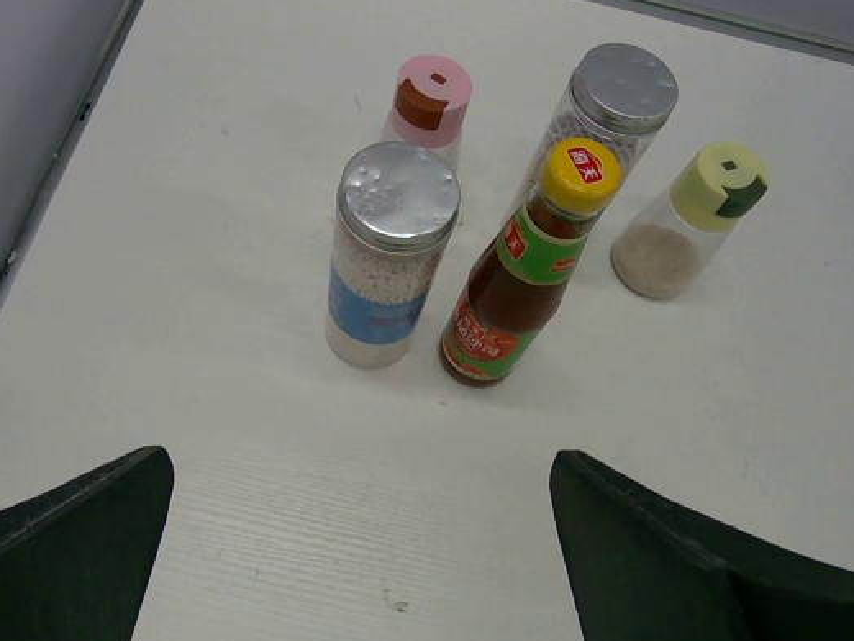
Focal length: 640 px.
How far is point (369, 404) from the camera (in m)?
0.411
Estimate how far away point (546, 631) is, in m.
0.370
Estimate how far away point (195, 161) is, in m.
0.466
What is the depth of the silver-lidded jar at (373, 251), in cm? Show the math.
Real size ≈ 5.2 cm
Opposite edges: (333, 240), (434, 269)
Apparent size = √((434 - 333)² + (269 - 240)²) = 105 px
Depth = focal length · real size / apparent size = 640 · 5.2 / 105 = 31.7 cm
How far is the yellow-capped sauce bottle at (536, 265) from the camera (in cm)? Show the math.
Real size ≈ 4.1 cm
Opposite edges: (491, 243), (567, 281)
Apparent size = √((567 - 491)² + (281 - 243)²) = 85 px
Depth = focal length · real size / apparent size = 640 · 4.1 / 85 = 30.9 cm
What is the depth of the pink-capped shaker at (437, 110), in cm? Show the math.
Real size ≈ 4.2 cm
Opposite edges: (395, 99), (463, 117)
Apparent size = √((463 - 395)² + (117 - 99)²) = 70 px
Depth = focal length · real size / apparent size = 640 · 4.2 / 70 = 38.4 cm
